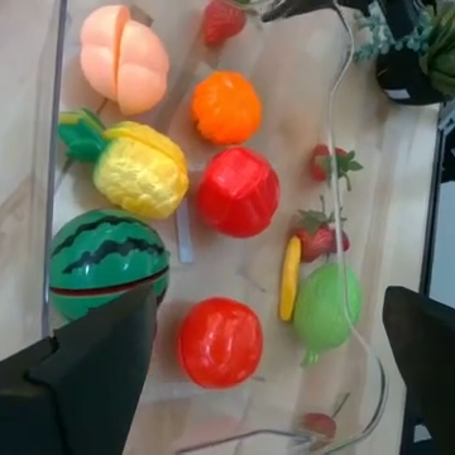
### Looking at the gripper, is the watermelon at <109, 250> off to its left or its right? Reply in plain English.
Left.

### How far must the fingertips go to be at the red strawberry at <226, 27>? Reply in plain English.
0.270 m in a straight line.

### The watermelon at <109, 250>: still ahead of the fingertips after they advance 0.2 m in the direction they face? True or false?
False.

